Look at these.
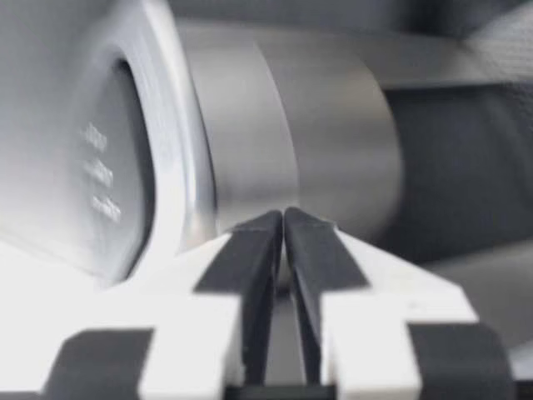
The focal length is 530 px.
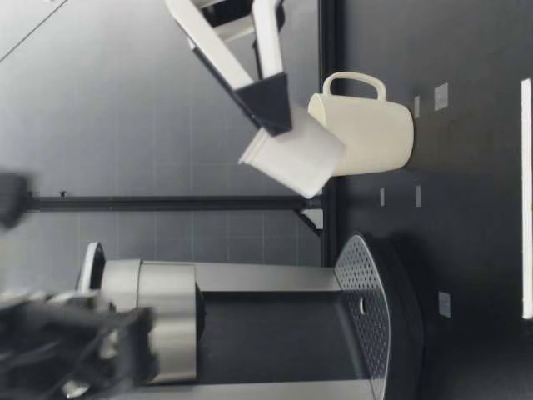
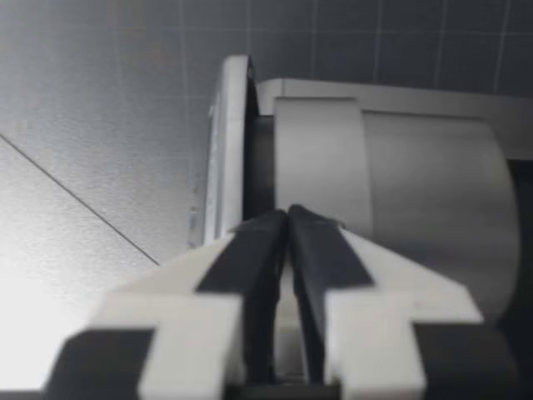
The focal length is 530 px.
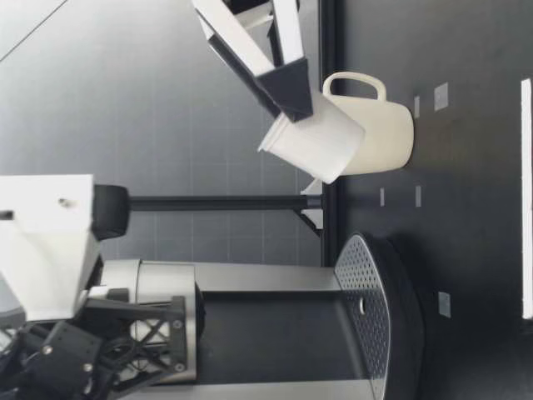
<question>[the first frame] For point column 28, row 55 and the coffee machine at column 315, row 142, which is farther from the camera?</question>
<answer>Point column 28, row 55</answer>
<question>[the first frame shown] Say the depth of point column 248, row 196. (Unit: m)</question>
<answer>Approximately 0.180 meters</answer>
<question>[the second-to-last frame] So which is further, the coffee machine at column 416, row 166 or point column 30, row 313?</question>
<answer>Point column 30, row 313</answer>
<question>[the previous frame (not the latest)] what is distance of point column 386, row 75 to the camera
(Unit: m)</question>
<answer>Approximately 0.382 meters</answer>
